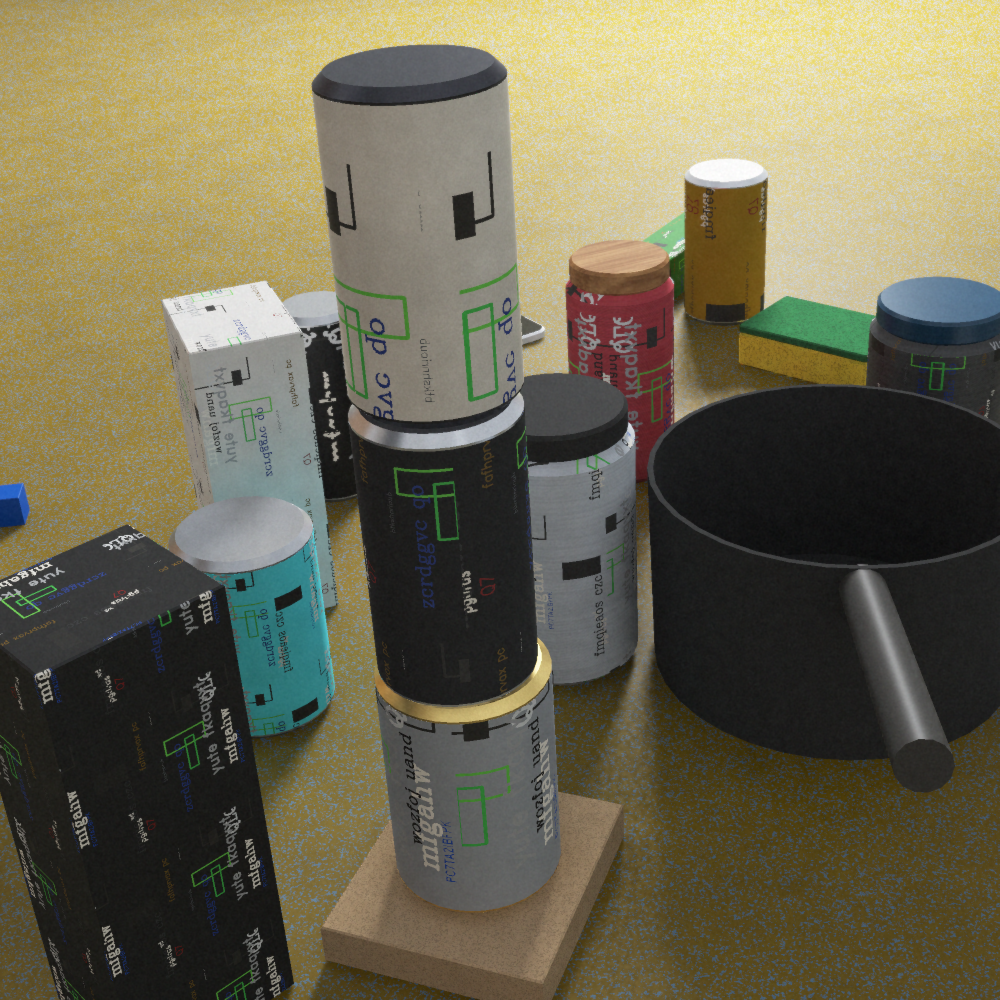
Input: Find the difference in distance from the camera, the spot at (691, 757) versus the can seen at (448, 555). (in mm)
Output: 207
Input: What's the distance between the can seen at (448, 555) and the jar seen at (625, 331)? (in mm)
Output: 429
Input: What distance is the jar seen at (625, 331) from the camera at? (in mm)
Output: 955
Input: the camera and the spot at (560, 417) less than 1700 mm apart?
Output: Yes.
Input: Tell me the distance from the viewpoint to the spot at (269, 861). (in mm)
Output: 612
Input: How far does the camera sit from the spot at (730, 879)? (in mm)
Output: 687
